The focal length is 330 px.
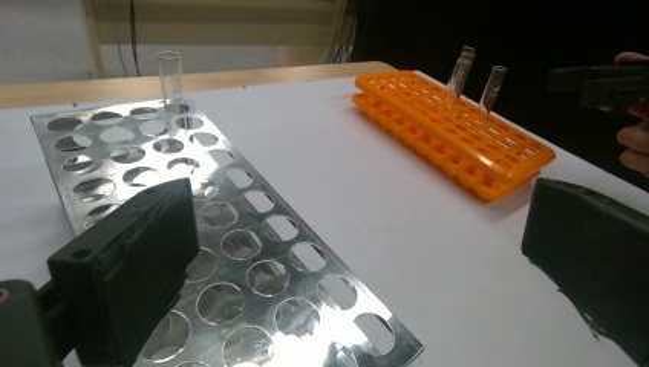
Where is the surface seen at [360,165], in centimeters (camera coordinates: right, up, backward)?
(4.0, 2.0, -37.4)

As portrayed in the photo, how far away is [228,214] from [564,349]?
257 millimetres

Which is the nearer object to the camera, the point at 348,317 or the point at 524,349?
the point at 348,317

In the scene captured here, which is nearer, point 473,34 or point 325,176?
point 325,176

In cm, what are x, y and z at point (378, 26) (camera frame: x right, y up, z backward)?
(23.4, 67.8, -143.0)

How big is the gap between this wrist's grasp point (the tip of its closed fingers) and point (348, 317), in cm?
6.0

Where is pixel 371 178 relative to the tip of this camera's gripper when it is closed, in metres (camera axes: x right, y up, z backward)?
(0.041, 0.013, -0.246)

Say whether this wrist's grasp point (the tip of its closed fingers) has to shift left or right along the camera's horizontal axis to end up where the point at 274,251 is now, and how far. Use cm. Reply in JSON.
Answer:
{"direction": "left", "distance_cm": 3.4}

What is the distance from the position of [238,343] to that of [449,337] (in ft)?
0.541

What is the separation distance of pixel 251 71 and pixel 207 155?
396mm

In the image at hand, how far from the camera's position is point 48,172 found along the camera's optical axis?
27.1cm

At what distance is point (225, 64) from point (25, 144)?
6.627 ft

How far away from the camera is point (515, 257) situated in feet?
1.006

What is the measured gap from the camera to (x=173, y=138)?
0.716 ft

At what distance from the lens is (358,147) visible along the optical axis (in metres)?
0.403

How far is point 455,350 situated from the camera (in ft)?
0.730

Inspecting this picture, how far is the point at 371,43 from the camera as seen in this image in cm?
147.0

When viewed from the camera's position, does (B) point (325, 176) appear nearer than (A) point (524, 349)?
No

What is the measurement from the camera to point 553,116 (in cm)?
101.8

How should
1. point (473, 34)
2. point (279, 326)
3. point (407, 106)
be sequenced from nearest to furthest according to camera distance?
point (279, 326)
point (407, 106)
point (473, 34)

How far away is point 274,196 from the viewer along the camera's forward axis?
0.196 m

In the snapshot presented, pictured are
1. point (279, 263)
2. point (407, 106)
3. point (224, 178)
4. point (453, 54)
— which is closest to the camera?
point (279, 263)

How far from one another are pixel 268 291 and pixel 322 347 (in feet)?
0.108

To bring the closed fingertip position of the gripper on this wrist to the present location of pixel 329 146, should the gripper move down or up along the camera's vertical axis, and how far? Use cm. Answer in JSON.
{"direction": "up", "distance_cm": 5.2}

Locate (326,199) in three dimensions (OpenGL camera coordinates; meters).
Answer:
(0.002, -0.015, -0.317)

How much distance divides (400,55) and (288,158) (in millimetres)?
1305

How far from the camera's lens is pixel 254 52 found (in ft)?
7.562
